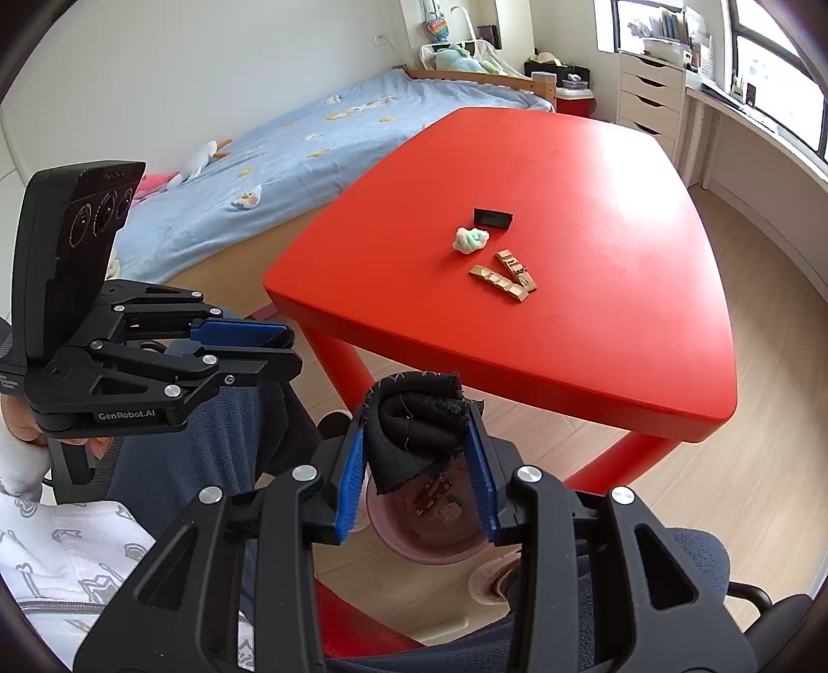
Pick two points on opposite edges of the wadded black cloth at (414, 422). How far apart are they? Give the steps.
Actual size ≈ 3.6 cm
Edge pixels: (400, 373), (429, 471)
Size in the image = √((429 − 400)² + (471 − 373)²) = 102 px
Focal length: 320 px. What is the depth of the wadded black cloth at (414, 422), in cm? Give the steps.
Distance = focal length × actual size / size in the image = 320 × 3.6 / 102 = 11.3 cm
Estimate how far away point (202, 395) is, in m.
0.11
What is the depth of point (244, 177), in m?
0.85
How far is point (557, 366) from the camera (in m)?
0.22
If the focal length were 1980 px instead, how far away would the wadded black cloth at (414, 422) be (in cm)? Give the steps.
Distance = focal length × actual size / size in the image = 1980 × 3.6 / 102 = 69.9 cm
